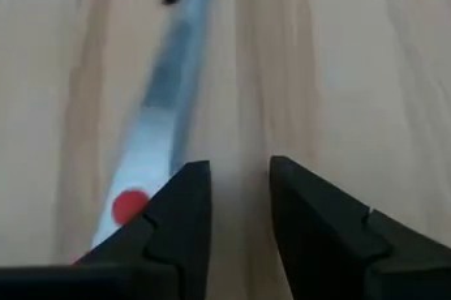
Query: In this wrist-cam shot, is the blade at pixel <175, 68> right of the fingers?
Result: Nope
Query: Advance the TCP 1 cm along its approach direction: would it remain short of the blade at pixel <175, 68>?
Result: Yep
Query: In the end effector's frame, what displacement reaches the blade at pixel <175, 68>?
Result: 1.7 cm to the left, then 2.0 cm up, then 2.5 cm forward
